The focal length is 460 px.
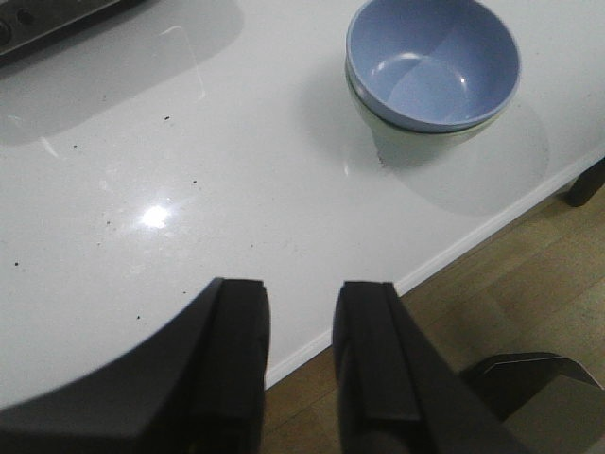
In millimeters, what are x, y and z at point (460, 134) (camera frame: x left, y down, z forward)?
(-116, -52, 343)

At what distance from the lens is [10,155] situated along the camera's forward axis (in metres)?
0.424

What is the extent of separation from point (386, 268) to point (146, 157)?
0.228 m

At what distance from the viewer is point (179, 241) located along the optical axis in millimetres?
376

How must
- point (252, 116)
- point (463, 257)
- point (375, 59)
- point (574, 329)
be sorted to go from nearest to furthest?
1. point (463, 257)
2. point (375, 59)
3. point (252, 116)
4. point (574, 329)

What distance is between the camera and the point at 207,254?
0.370m

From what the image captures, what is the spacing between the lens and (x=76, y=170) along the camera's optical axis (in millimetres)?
411

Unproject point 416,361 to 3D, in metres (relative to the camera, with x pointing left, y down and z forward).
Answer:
(-0.020, 0.028, 0.083)

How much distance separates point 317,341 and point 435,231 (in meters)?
0.126

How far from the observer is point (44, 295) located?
1.198 feet

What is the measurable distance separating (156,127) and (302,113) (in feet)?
0.442

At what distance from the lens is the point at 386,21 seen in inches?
15.28

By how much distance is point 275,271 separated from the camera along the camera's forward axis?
361 millimetres

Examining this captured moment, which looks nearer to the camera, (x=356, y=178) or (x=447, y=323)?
(x=356, y=178)

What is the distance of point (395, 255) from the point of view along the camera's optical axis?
360 mm

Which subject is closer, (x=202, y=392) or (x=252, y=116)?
(x=202, y=392)

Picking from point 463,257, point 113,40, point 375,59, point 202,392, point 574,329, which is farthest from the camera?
point 574,329

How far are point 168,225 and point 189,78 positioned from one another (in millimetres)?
154

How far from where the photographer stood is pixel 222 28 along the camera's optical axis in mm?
476

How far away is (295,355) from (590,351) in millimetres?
981

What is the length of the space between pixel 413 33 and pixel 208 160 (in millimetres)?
210

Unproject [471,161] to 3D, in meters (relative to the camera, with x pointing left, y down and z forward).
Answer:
(-0.141, -0.038, 0.391)

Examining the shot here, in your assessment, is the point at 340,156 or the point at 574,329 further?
the point at 574,329
